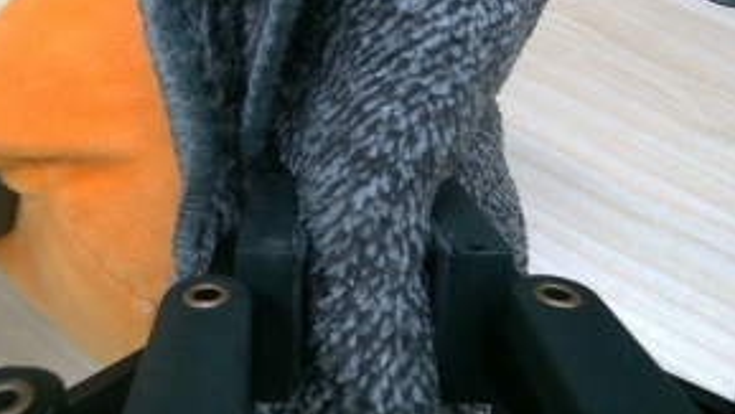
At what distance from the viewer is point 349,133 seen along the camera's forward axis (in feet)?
0.249

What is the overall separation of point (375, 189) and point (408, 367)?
0.023m

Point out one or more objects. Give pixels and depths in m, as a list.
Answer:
- orange plush (69, 123): 0.099 m
- grey cloth (375, 97): 0.075 m

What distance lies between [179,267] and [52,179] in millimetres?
38

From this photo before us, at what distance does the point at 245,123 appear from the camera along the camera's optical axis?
0.274 ft

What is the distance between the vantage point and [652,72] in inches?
10.22

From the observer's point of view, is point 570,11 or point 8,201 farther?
point 570,11

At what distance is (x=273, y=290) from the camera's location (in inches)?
2.75

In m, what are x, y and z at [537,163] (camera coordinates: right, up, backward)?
(0.068, 0.018, -0.232)

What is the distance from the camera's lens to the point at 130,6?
0.103 meters

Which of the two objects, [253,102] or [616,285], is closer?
[253,102]

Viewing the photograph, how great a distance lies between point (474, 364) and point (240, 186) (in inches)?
1.72

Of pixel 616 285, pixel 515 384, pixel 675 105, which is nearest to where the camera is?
pixel 515 384

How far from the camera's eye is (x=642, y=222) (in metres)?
0.224

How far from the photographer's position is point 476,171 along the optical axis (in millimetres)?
104

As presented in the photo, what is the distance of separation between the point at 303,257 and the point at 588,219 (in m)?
0.174

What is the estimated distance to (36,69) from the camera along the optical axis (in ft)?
0.337

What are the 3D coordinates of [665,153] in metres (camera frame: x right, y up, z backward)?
(0.121, 0.022, -0.240)
